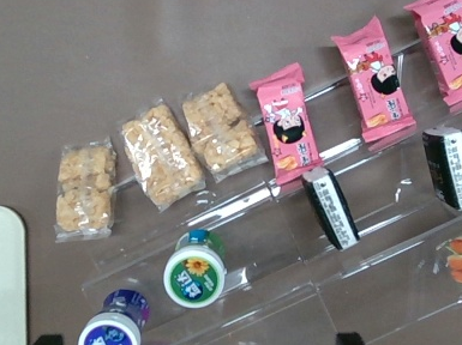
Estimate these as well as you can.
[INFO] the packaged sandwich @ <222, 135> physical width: 7.1 cm
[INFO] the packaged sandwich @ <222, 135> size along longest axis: 10.2 cm
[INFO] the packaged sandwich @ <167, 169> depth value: 52.7 cm
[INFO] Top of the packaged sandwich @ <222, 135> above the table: 6.0 cm
